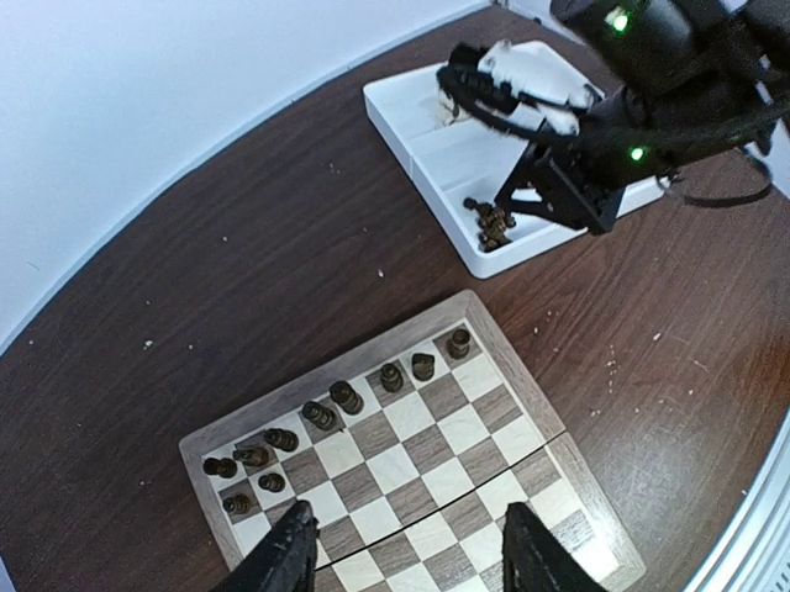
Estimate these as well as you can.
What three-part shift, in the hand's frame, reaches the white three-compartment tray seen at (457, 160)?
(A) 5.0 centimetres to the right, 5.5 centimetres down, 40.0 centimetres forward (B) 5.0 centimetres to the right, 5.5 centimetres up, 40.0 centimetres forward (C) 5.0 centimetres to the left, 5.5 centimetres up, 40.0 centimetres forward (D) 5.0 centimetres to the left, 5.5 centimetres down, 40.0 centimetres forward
B

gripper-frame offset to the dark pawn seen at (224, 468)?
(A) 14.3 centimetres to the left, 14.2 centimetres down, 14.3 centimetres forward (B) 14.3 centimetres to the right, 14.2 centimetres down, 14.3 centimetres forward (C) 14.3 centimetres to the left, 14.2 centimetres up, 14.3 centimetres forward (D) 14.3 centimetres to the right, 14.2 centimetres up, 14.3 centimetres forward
A

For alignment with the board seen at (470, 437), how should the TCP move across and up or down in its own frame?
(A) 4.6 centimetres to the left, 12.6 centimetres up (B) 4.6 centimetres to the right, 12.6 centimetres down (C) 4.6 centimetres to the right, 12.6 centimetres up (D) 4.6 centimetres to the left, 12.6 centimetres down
B

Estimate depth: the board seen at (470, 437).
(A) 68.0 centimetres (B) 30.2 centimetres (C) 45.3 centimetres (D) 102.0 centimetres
B

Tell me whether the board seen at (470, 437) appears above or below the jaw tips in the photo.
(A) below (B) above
B

